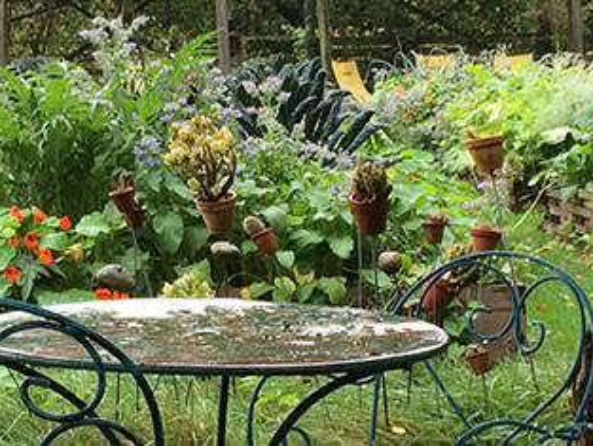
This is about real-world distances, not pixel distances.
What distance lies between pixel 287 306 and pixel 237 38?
2084 centimetres

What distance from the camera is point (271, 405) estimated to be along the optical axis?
12.5 feet

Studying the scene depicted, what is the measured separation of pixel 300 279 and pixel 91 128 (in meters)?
0.97

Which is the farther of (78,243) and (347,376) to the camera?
(78,243)

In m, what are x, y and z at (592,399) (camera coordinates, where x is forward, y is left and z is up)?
(2.75, -0.58, -0.35)

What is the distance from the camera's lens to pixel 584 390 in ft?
9.11

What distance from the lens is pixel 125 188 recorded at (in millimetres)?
3664

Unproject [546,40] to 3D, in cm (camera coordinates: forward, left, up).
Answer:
(2144, -387, 282)

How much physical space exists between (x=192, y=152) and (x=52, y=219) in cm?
117

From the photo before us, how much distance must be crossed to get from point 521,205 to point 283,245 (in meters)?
3.81

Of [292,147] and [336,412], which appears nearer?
[336,412]

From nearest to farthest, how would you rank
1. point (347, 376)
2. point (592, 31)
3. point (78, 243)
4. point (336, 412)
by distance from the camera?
point (347, 376) < point (336, 412) < point (78, 243) < point (592, 31)

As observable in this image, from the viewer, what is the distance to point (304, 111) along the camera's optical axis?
21.2ft

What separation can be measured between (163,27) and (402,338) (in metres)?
21.3

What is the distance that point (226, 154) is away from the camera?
153 inches

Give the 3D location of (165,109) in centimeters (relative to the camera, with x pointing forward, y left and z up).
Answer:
(479, 46, 40)

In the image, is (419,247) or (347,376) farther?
(419,247)

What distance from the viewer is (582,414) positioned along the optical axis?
2.64m

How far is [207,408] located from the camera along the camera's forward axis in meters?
3.60

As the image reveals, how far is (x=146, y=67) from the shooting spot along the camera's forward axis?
547 cm

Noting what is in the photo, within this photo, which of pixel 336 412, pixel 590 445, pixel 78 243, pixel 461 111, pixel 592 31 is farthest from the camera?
pixel 592 31

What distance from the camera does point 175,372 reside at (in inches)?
84.3

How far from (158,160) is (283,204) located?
472mm
